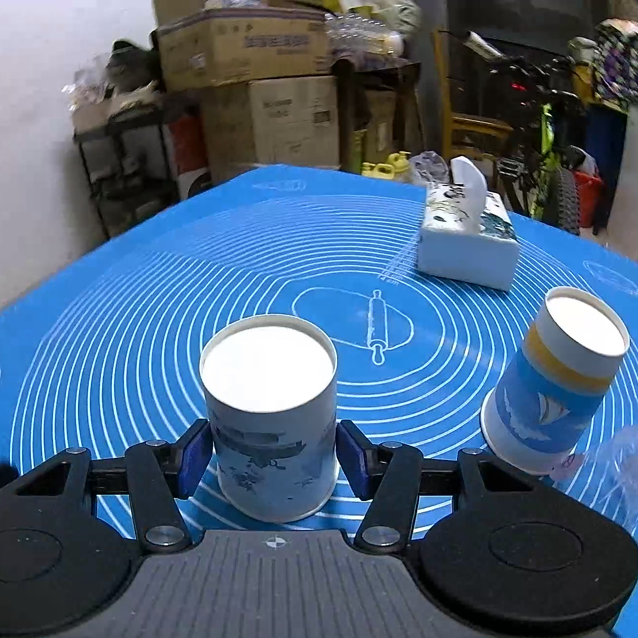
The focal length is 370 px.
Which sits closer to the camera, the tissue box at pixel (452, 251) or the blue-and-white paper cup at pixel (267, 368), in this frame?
Going with the blue-and-white paper cup.
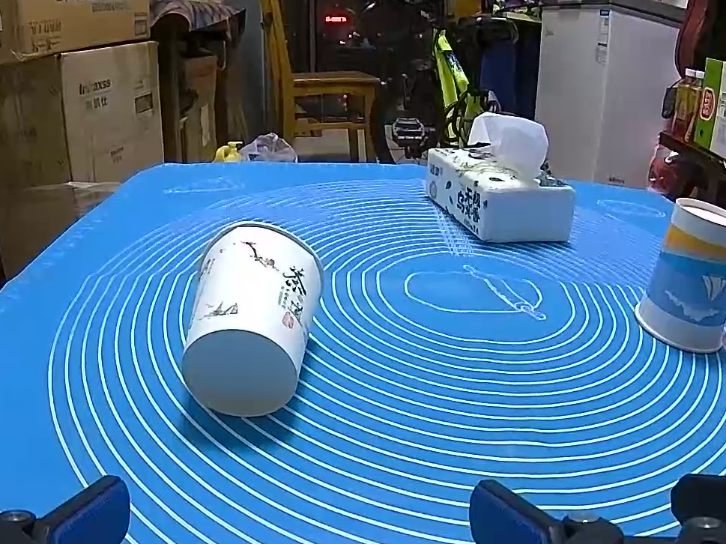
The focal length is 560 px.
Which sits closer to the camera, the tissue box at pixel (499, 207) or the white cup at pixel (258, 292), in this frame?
Going with the white cup.
